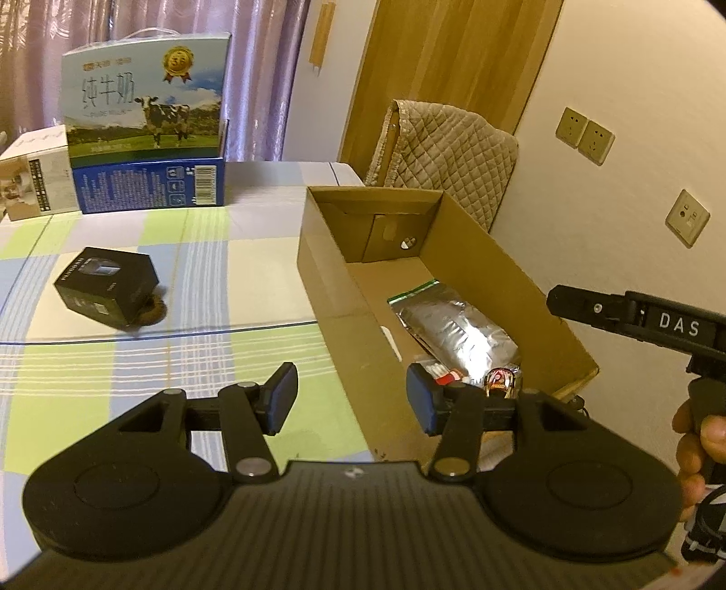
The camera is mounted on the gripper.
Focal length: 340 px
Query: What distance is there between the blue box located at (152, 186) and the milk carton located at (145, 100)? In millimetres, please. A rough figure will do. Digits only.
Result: 145
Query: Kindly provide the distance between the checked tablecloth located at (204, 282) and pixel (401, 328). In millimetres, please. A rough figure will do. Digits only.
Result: 260
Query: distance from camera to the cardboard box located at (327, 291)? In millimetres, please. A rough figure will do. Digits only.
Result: 352
